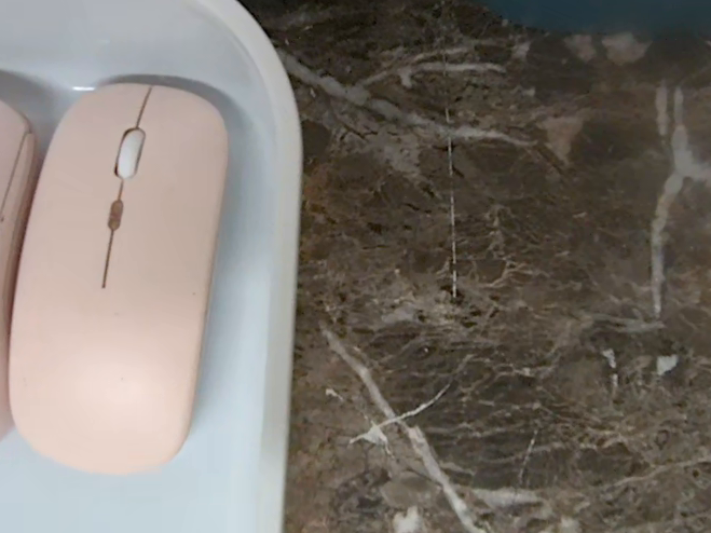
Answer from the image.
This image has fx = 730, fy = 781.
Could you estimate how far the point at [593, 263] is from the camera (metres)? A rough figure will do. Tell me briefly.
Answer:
0.23 metres.
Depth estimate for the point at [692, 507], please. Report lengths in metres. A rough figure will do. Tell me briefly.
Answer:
The point at [692, 507] sits about 0.23 metres away.
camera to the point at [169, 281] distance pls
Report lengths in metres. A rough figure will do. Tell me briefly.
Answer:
Its depth is about 0.21 metres.
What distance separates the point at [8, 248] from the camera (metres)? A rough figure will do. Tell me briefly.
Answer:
The depth is 0.21 metres.
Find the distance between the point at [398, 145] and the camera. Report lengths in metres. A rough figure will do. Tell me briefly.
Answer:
Estimated at 0.24 metres.
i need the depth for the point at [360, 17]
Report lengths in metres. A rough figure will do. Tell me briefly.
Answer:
That's 0.24 metres.
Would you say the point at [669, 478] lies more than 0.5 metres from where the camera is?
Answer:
no
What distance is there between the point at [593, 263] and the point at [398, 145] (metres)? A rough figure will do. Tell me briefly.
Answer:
Straight line: 0.07 metres.
